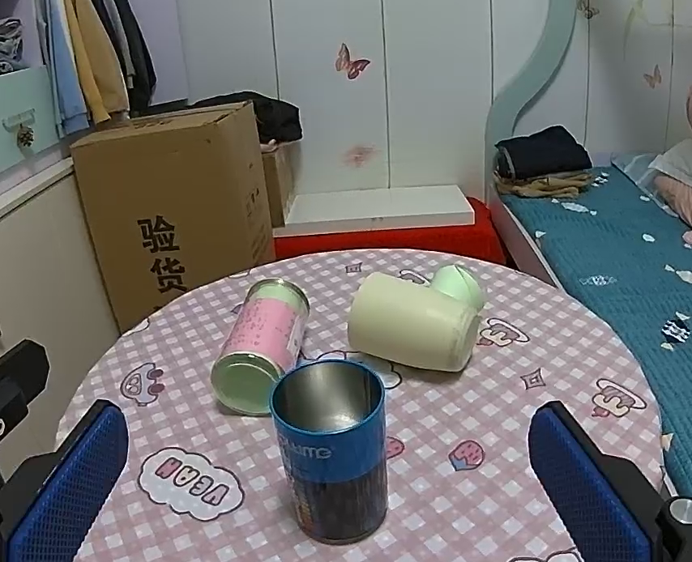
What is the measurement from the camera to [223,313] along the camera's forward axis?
1.902 feet

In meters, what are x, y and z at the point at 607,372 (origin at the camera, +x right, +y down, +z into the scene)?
(0.246, 0.087, 0.421)

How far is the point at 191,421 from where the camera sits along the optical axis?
1.368ft

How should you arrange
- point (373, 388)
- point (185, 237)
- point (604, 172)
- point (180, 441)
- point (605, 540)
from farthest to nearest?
point (604, 172) > point (185, 237) > point (180, 441) > point (373, 388) > point (605, 540)

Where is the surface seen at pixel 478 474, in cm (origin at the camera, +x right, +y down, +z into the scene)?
(9.9, 14.4, 34.3)

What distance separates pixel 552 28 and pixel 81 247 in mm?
1706

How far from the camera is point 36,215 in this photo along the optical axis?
1.015 m

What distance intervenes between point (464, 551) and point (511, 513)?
1.81 inches

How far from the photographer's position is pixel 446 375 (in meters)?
0.449

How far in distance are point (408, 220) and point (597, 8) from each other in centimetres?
110.9

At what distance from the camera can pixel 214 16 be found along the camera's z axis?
62.05 inches

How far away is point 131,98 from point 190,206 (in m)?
0.638

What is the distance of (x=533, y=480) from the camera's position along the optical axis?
0.330 metres

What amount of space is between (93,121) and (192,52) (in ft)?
1.924

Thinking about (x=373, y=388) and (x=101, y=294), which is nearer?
(x=373, y=388)

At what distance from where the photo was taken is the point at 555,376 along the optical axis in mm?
427

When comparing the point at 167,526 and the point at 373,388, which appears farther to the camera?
the point at 167,526

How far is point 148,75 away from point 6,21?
588 millimetres

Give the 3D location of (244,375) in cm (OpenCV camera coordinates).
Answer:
(-8.3, 7.8, 40.0)

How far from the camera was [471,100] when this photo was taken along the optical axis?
171.0 cm

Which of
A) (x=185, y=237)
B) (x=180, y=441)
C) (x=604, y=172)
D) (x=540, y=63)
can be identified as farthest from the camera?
(x=604, y=172)

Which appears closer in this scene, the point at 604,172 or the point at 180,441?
the point at 180,441

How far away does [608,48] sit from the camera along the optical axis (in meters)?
1.563
